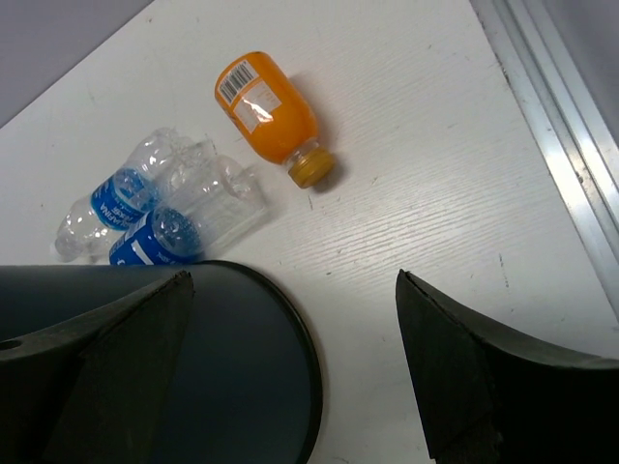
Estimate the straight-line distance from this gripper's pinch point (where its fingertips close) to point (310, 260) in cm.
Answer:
20.6

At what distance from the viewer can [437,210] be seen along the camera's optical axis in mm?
309

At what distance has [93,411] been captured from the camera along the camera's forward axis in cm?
7.7

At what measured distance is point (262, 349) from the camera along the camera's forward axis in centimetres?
27.8

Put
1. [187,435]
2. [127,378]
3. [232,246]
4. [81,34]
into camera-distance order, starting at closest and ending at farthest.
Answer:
[127,378] → [187,435] → [232,246] → [81,34]

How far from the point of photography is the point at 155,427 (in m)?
0.112

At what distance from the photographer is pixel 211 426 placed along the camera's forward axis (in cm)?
21.5

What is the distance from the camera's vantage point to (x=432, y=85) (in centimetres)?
31.9

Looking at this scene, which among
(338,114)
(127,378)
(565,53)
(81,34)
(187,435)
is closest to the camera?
(127,378)

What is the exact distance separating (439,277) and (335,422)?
0.158m

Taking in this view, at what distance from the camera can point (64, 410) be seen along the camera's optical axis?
2.64 inches

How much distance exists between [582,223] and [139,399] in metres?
0.300

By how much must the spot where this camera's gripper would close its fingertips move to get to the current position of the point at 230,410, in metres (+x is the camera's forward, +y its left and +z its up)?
(0.080, 0.042, -0.089)

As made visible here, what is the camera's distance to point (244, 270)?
0.367m

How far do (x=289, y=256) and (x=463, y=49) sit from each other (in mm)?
233

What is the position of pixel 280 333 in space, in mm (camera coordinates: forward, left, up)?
(310, 24, -79)

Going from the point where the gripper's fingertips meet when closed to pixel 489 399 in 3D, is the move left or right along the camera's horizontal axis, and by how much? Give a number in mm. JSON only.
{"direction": "right", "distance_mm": 44}

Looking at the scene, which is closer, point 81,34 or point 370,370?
point 370,370

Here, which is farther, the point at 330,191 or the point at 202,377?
the point at 330,191

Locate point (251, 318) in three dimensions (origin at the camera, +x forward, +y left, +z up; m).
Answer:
(0.289, 0.044, -0.062)

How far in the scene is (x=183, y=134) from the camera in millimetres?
435

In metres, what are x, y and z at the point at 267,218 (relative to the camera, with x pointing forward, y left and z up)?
(0.379, 0.042, 0.019)

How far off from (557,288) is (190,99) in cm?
40.8

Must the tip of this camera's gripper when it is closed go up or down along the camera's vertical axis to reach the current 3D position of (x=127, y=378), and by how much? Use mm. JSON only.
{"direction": "down", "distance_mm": 18}

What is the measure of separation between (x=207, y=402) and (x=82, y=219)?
298mm

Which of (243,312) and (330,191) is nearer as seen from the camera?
(243,312)

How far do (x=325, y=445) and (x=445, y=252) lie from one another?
19.9 cm
